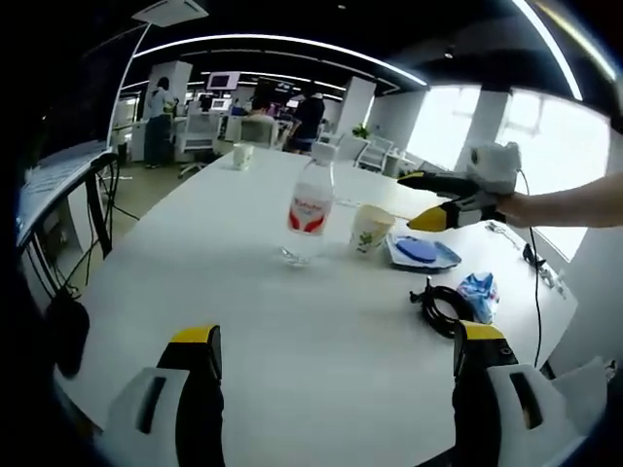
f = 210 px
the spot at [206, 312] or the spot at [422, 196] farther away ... The spot at [422, 196].
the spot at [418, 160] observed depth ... 3553 mm.
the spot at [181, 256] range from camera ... 245 mm.
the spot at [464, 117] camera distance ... 2556 mm.
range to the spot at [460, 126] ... 2686 mm.
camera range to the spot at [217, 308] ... 202 mm.
